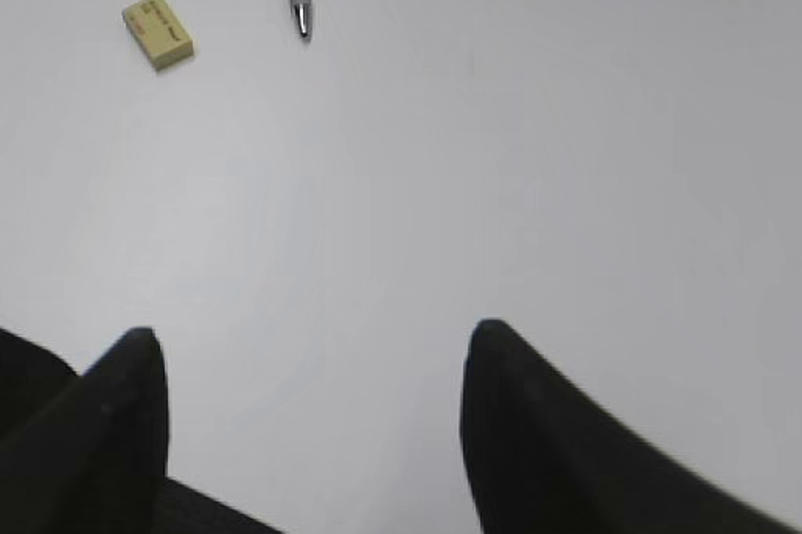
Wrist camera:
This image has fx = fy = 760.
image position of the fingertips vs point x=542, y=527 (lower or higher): higher
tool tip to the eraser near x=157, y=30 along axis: 26.9 cm
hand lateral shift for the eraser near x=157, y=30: 7.2 cm to the left
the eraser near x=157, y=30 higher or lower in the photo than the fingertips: higher
